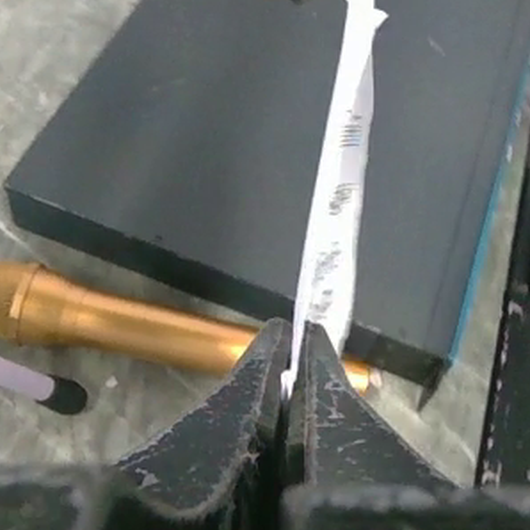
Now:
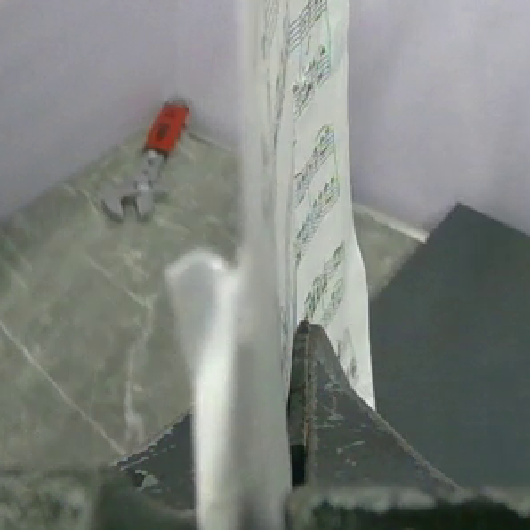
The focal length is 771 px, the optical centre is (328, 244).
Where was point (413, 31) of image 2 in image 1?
out of view
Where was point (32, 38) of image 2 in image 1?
out of view
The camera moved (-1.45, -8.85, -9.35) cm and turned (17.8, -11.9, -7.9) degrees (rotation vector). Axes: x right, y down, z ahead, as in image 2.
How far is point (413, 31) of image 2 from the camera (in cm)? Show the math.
Match in image 1: out of view, so can't triangulate
Estimated depth ≈ 80.9 cm
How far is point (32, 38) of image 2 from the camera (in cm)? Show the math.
Match in image 1: out of view, so can't triangulate
Estimated depth ≈ 76.7 cm
